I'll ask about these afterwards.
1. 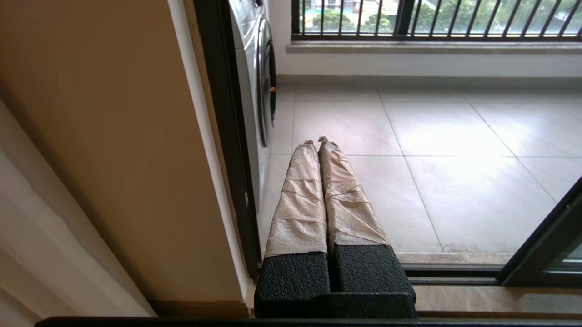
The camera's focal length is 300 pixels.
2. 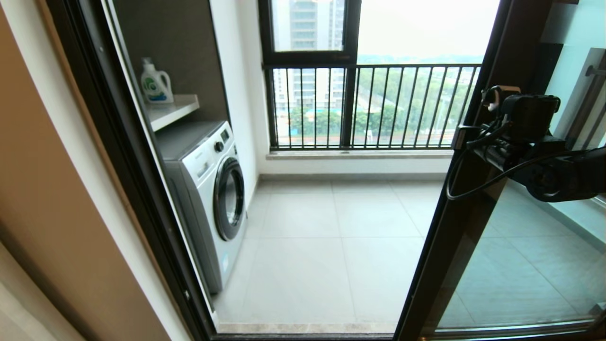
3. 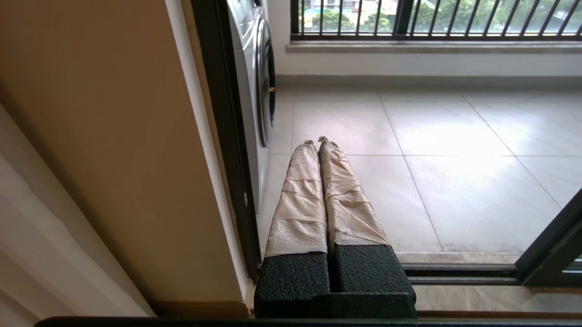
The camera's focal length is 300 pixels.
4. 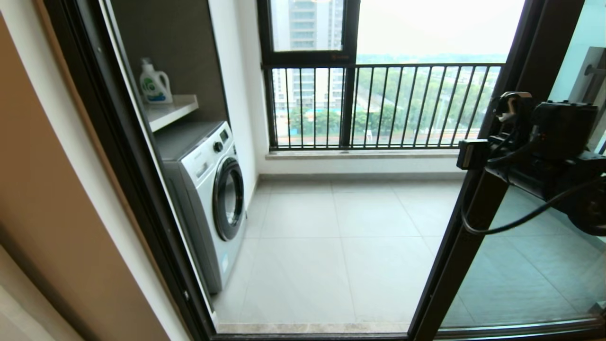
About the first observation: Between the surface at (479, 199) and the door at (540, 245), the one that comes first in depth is the door at (540, 245).
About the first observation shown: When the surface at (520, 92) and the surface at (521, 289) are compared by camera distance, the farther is the surface at (520, 92).
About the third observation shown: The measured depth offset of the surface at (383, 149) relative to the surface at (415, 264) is 0.58 meters.
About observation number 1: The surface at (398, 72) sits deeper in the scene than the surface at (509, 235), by 0.95 meters.
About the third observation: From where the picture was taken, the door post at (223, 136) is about 0.60 meters away.
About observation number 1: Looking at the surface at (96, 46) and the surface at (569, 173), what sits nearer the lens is the surface at (96, 46).
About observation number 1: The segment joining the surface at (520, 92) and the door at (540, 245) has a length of 1.66 meters.
